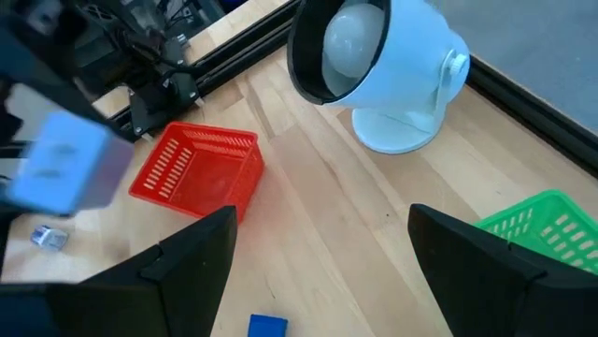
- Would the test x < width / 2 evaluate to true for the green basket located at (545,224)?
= no
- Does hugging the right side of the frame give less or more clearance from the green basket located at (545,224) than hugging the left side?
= less
